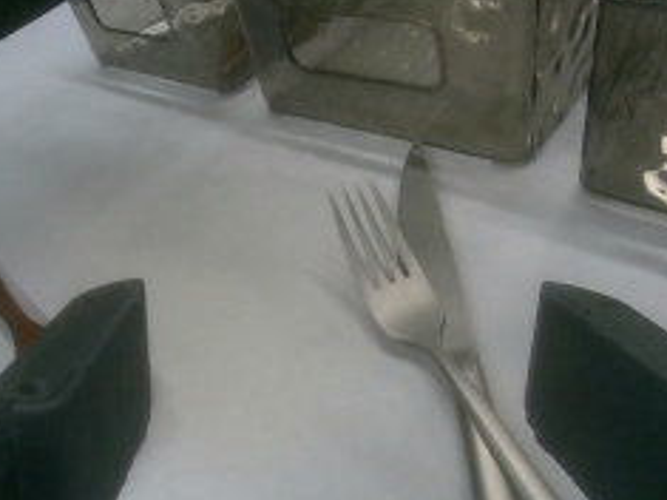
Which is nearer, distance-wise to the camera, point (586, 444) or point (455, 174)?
point (586, 444)

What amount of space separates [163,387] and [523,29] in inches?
7.17

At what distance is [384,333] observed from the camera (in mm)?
219

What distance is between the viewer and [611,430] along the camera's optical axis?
82 mm

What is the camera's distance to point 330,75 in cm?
29.2

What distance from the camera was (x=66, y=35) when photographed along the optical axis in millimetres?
501

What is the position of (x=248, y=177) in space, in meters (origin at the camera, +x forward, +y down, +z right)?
(0.304, -0.035, -0.042)

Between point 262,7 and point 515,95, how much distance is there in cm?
12.3

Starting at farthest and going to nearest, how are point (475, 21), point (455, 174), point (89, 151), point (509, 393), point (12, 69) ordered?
point (12, 69) → point (89, 151) → point (455, 174) → point (475, 21) → point (509, 393)

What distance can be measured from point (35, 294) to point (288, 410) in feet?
0.470

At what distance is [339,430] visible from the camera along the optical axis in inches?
7.65

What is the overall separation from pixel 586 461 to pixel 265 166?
0.796 ft

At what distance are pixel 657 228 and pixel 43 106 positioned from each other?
0.377 m

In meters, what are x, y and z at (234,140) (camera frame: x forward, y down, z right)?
(0.331, -0.058, -0.054)

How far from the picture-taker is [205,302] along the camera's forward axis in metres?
0.248

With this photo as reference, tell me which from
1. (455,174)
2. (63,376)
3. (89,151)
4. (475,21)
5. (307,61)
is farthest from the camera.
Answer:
(89,151)

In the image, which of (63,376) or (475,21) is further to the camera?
(475,21)

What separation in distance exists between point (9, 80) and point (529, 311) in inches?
16.83

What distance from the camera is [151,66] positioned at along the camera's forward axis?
39.9 cm

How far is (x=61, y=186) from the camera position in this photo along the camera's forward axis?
1.102 feet

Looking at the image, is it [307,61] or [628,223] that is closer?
[628,223]

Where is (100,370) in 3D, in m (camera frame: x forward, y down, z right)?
(0.076, 0.015, -0.030)

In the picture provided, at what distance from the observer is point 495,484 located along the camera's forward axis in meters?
0.168
